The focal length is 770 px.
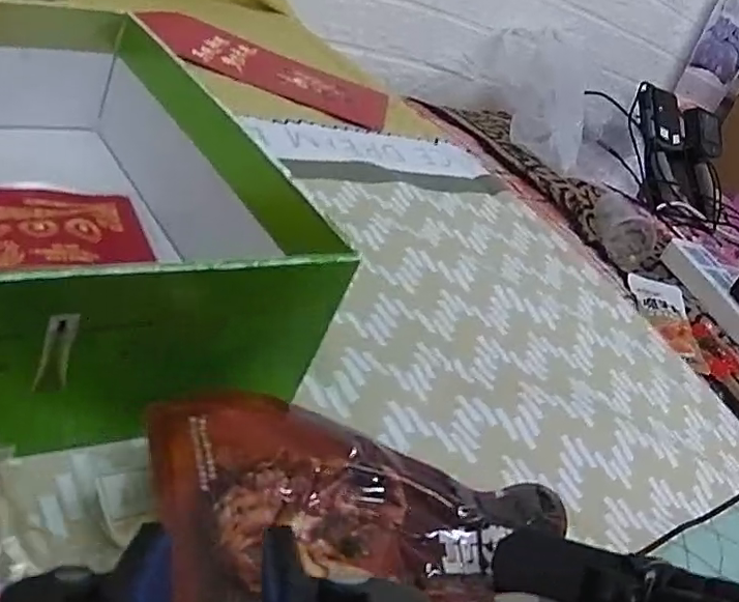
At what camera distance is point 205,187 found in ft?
0.97

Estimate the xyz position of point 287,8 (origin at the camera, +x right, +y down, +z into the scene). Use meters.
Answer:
(-0.081, -0.316, 0.789)

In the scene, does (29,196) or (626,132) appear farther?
(626,132)

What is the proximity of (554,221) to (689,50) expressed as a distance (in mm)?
741

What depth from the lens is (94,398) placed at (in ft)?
0.67

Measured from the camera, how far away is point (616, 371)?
401 millimetres

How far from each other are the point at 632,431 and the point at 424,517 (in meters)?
0.20

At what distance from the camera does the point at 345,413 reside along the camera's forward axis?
0.28 meters

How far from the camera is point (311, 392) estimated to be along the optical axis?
11.12 inches

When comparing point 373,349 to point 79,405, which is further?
point 373,349

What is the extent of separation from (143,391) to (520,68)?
0.89 m

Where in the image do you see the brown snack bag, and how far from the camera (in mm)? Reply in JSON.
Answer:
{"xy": [292, 495], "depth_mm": 183}

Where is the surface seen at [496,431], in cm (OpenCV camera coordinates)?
(5.3, 5.2, 31.0)

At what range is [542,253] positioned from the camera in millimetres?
486

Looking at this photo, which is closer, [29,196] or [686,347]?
[29,196]

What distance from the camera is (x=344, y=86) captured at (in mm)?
597

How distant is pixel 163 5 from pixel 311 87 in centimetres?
17.2

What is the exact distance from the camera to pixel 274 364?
0.794 ft
